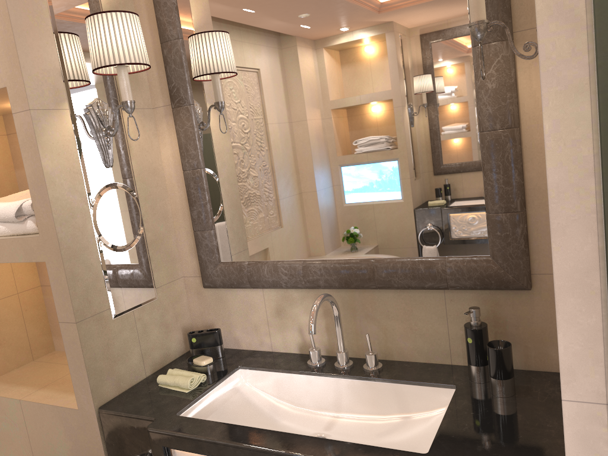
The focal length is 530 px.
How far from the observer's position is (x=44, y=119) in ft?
5.04

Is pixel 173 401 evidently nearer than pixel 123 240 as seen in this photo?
Yes

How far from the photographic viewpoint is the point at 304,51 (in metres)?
1.59

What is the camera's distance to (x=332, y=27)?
1538mm

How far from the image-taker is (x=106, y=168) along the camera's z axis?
1.72 meters

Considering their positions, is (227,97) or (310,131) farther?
(227,97)

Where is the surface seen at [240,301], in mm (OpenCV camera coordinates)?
(-233, 270, 1926)

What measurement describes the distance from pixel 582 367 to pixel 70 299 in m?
1.38

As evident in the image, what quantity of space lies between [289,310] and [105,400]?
0.66 meters

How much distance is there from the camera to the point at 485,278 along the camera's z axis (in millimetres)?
1463

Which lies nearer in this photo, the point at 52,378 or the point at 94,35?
the point at 94,35

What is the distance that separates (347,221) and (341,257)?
121mm

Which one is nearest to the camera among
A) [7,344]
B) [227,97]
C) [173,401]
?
[173,401]

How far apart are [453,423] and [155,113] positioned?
1.43 m

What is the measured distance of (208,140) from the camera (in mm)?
1820

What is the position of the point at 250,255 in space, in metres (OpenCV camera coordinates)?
(-0.19, 0.09, 1.84)

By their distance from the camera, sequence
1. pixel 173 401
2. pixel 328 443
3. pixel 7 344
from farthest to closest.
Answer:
pixel 7 344, pixel 173 401, pixel 328 443

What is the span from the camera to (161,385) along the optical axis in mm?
1738

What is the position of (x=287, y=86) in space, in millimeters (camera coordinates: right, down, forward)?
(-51, -440, 1641)

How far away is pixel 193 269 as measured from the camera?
1997 millimetres

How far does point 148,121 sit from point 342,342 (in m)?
1.04

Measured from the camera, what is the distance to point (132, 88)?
184 centimetres

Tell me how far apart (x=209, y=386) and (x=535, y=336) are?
3.25ft
